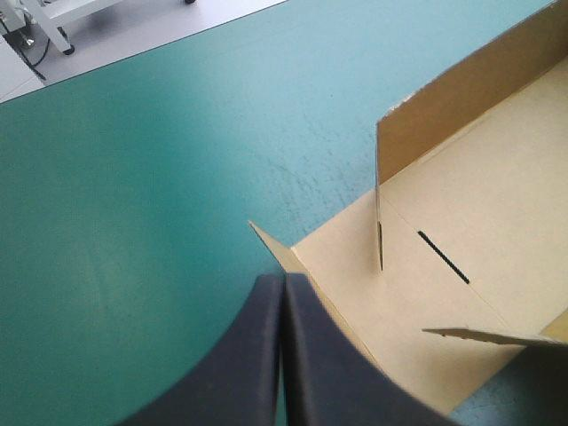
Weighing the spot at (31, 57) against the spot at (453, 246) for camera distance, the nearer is the spot at (453, 246).
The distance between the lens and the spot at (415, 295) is 378 millimetres.
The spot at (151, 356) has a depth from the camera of 395 millimetres.
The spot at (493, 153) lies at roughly 421 millimetres from the camera.
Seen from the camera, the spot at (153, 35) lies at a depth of 1988 millimetres.
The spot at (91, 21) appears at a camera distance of 2105 millimetres.
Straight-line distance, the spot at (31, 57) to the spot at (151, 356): 2092 millimetres.
